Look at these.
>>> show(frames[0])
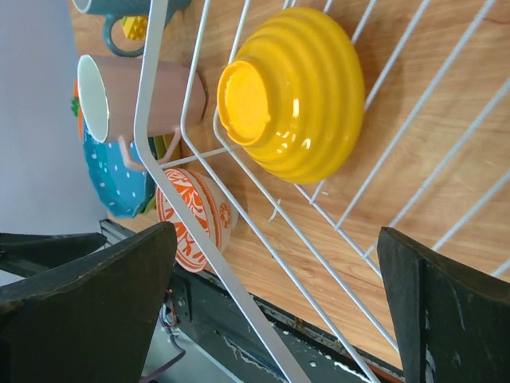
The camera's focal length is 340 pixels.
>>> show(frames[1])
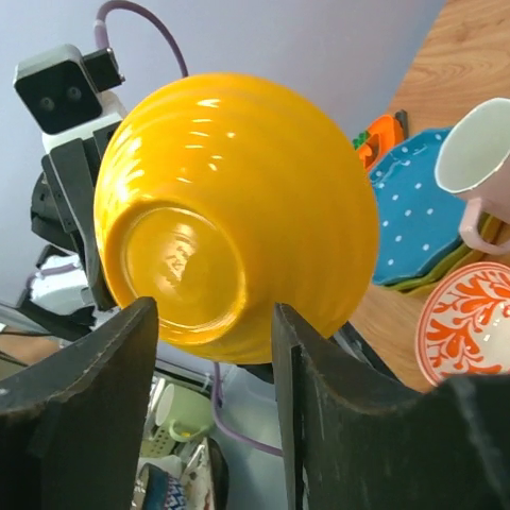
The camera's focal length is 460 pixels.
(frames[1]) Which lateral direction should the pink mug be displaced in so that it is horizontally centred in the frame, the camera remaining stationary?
left
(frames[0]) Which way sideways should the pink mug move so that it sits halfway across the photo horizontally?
right
